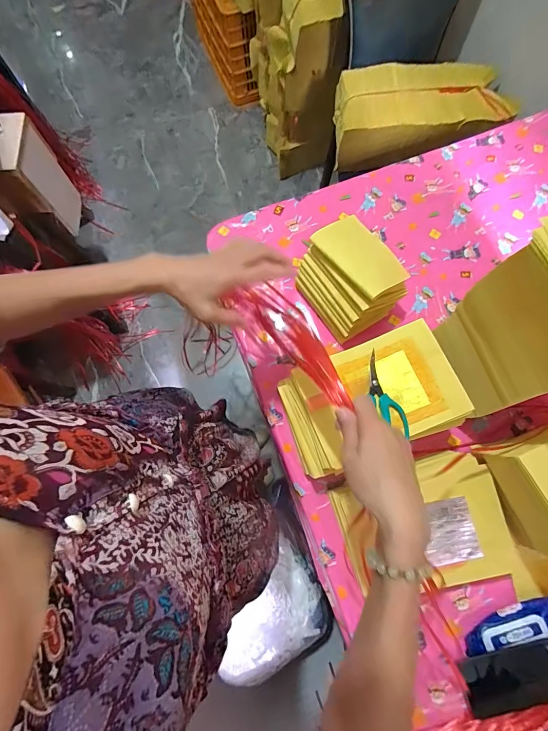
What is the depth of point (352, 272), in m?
0.57
